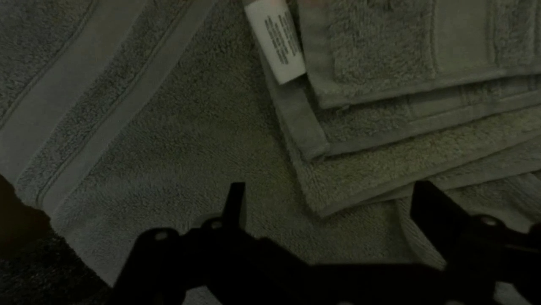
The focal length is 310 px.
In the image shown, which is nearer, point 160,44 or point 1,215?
point 160,44

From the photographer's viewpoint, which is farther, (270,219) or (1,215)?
(1,215)

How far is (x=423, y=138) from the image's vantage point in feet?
0.64

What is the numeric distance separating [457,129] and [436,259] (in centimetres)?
8.1

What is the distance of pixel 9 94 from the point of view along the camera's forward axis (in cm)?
19.8

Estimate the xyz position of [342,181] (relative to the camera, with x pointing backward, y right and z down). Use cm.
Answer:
(-19.3, 4.4, 1.7)

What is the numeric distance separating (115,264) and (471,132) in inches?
9.63

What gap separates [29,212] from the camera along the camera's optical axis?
25.0 cm

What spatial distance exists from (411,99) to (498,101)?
0.167ft

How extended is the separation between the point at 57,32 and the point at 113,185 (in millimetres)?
101

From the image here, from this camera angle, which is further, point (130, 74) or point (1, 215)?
point (1, 215)

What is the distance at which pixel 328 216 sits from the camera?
20.3cm

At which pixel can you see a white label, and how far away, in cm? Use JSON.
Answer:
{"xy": [276, 40], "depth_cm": 16.9}

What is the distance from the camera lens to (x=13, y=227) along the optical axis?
24.8cm

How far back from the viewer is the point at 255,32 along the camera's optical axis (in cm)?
16.7

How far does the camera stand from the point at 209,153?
7.97 inches

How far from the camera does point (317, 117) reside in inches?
7.50

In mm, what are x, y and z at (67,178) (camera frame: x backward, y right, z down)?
(-204, -135, 16)
